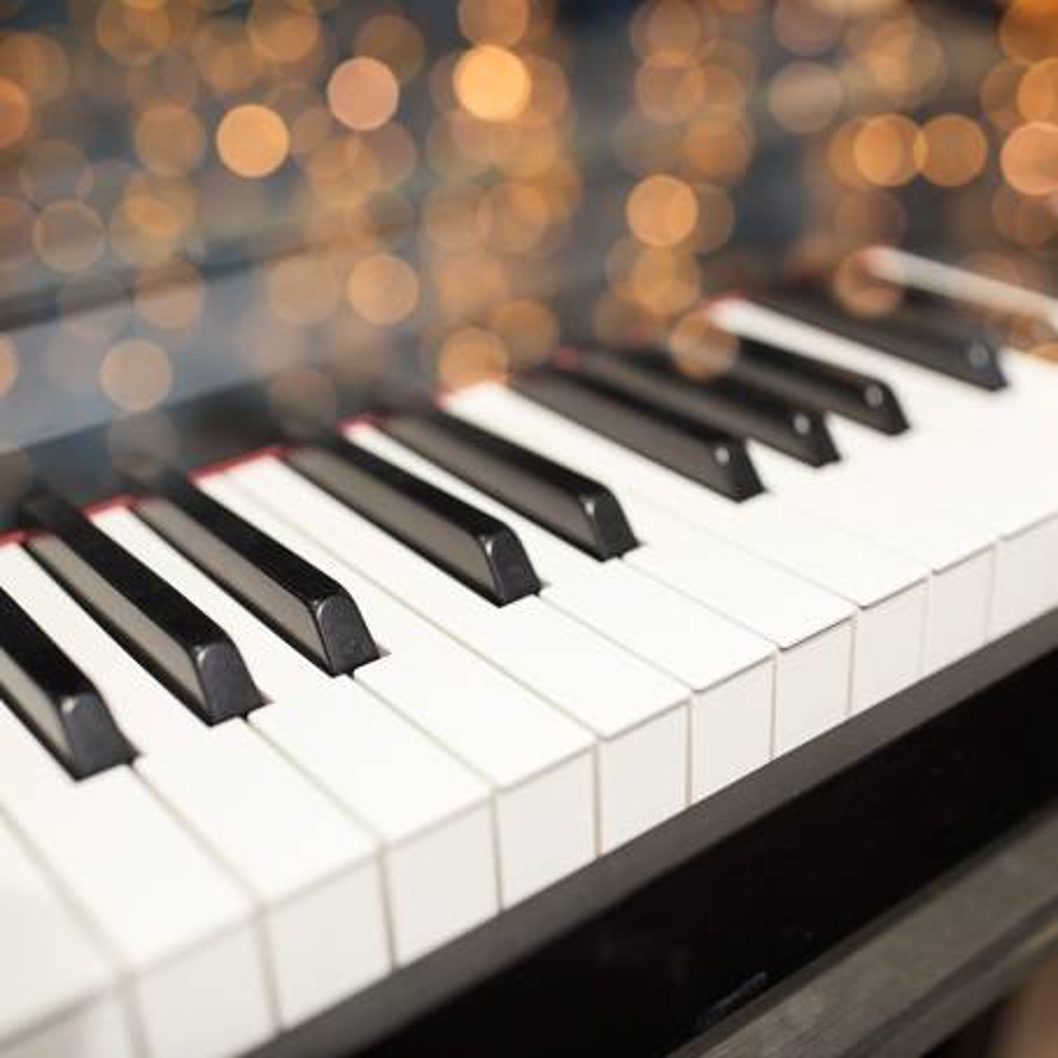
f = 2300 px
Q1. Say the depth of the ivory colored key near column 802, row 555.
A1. 552 millimeters.

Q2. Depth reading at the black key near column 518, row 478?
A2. 581 millimeters, roughly.

